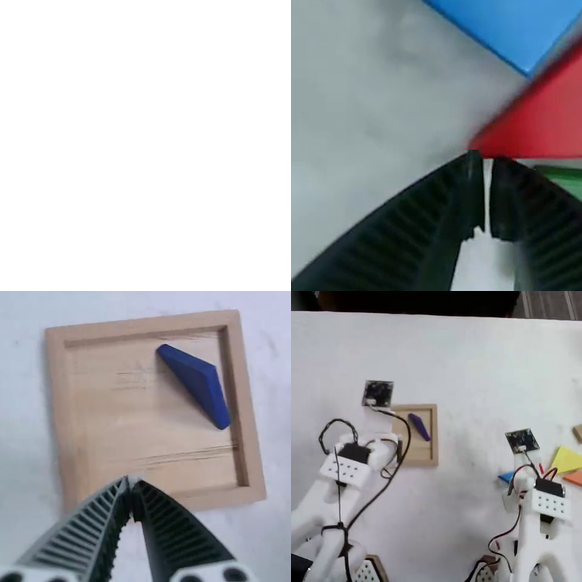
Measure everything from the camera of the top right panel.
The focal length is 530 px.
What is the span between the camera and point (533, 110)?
0.118 metres

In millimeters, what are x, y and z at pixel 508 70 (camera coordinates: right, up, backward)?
(17, 17, -122)

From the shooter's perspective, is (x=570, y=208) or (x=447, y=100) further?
(x=447, y=100)

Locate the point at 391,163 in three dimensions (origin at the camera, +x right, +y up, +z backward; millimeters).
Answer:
(-11, -4, -132)

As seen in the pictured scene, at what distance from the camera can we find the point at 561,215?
104 millimetres

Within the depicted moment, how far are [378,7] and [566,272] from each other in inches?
2.67

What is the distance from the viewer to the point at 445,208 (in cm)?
11.0

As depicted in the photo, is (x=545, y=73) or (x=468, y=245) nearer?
(x=545, y=73)

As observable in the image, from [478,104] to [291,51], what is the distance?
43 millimetres

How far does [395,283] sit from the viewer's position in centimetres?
9.3

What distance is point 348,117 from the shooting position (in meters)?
0.128

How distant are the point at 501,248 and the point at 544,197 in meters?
0.035

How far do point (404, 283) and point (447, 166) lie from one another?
0.033 m

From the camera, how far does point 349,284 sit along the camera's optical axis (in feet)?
0.307

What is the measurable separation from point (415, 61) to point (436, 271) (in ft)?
0.153

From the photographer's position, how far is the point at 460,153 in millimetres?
130

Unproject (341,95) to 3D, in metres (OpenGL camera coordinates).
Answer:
(-0.022, 0.012, -0.126)

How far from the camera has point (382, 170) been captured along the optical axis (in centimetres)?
13.3

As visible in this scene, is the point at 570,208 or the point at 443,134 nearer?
the point at 570,208

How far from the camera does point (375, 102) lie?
0.127 m
